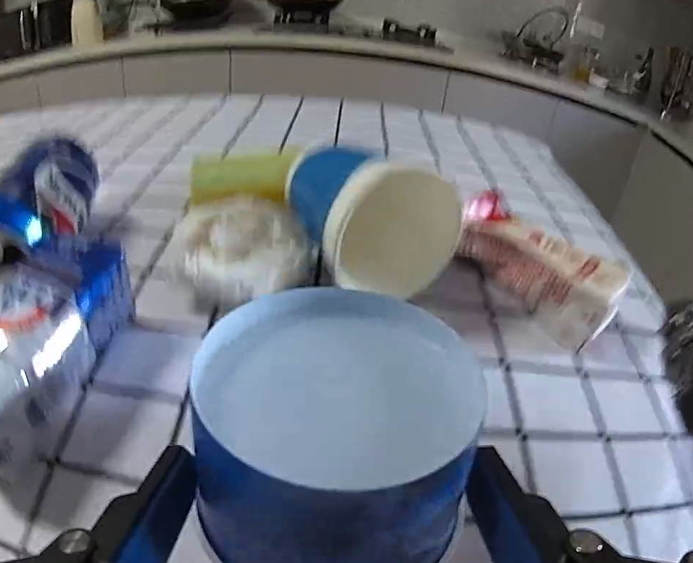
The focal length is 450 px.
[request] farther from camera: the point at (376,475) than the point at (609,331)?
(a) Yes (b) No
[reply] b
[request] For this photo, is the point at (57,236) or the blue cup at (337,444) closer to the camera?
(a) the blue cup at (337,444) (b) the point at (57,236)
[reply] a
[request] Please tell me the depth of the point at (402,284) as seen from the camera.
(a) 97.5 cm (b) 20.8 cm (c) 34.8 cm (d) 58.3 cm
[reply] b
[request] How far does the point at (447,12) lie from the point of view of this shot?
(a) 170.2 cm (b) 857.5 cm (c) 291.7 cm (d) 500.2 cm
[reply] a
